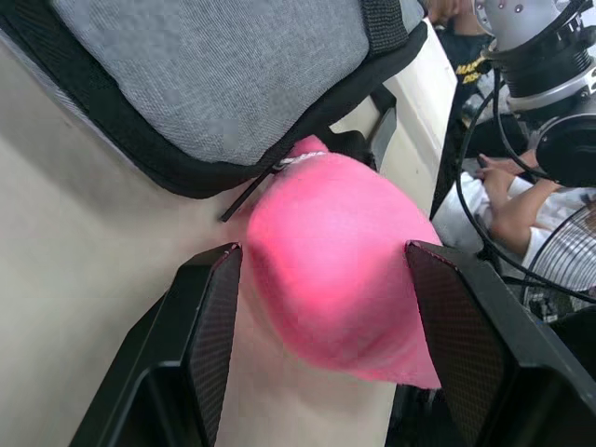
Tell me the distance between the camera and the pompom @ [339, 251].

96 mm

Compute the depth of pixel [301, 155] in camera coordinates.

146 mm

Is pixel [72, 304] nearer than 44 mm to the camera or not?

no

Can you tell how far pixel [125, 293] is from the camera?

103 mm

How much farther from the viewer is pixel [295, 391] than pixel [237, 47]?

26 mm

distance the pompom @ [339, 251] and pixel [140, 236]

60 mm

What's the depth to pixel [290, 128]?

127 mm

